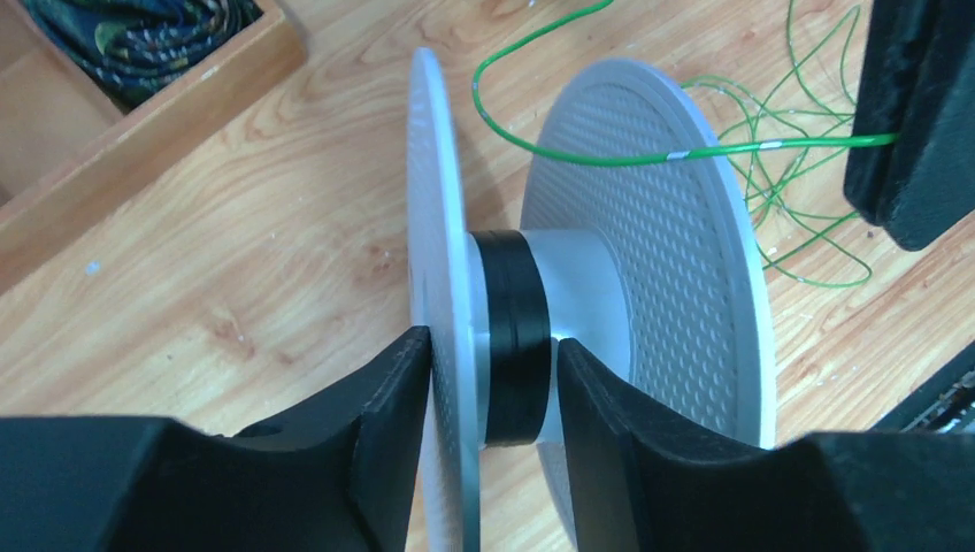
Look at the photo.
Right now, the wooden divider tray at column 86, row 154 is 21.2 centimetres from the gripper tips.
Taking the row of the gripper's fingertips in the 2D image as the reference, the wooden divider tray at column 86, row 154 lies above it.
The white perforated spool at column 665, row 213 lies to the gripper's right.
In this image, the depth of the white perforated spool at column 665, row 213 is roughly 14.0 centimetres.
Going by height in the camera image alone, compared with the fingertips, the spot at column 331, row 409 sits lower.
